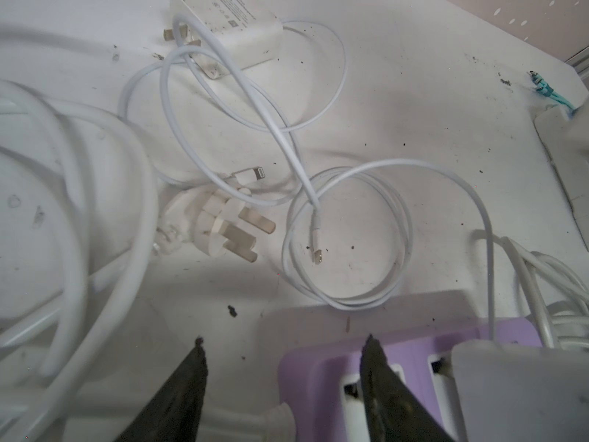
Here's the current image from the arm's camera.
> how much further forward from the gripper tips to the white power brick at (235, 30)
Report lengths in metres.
0.121 m
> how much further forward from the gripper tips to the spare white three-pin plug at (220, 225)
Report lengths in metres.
0.032 m
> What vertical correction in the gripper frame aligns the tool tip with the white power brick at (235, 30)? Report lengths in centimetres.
up: 11.4 cm
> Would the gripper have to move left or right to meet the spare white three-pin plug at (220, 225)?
left
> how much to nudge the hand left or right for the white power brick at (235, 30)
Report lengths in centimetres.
left: 2.6 cm
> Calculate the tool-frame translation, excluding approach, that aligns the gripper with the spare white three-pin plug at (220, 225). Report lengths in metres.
left: 0.025 m, up: 0.037 m
